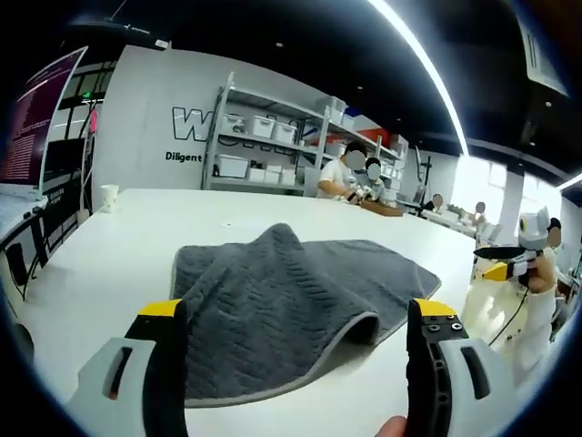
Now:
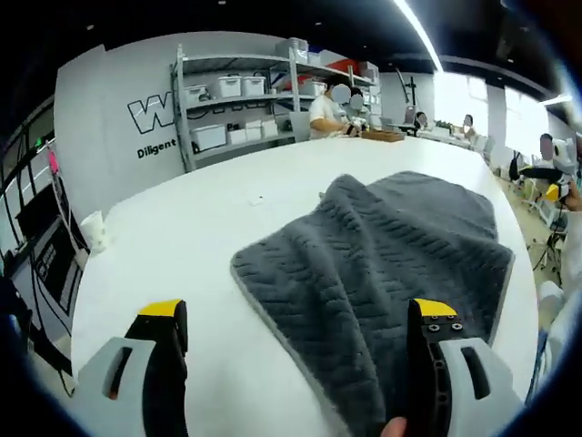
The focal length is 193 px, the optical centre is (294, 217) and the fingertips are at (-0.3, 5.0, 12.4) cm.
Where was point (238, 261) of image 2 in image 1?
[181, 252]
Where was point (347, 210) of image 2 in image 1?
[266, 246]
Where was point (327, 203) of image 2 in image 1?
[260, 239]
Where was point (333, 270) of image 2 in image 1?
[229, 279]
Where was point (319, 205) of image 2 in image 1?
[256, 239]
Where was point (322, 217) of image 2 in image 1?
[252, 247]
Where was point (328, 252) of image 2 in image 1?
[236, 268]
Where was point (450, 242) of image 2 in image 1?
[328, 291]
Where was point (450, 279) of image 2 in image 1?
[308, 314]
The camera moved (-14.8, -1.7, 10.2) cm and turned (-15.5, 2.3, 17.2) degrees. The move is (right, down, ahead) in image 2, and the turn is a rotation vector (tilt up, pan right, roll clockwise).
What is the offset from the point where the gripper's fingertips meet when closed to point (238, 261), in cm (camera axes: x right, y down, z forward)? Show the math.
Match in image 1: (181, 252)
Lens distortion: too large to triangulate
Estimated depth: about 23.8 cm
Right of the camera: about -7.2 cm
Down from the camera: about 5.7 cm
From the fingertips = (right, down, depth) - fingertips = (-7.2, 5.7, 23.8) - (-0.3, 5.0, 12.4) = (-6.9, 0.7, 11.4) cm
Would the fingertips close on that exact spot? no
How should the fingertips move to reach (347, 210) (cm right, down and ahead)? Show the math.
Match in image 1: (266, 246)
Lens distortion: small
With the camera's turn undone = (266, 246) rotated by (15.5, -2.3, -17.2) degrees = (260, 202)
Parallax in x = 260 - 347 = -87 px
Pixels from centre = 260 - 294 = -34 px
Depth = (focal length * move right - pixels from centre * move ahead) / parallax = (193 * (-14.8) - (-34) * 10.2) / (-87) = (-2856.4 - (-346.8)) / (-87) = -2509.6 / (-87) = 28.8 cm
Right of the camera: about 8.3 cm
Down from the camera: about -1.1 cm
From the fingertips = (right, down, depth) - fingertips = (8.3, -1.1, 28.8) - (-0.3, 5.0, 12.4) = (8.6, -6.1, 16.4) cm
Would the fingertips close on that exact spot? no
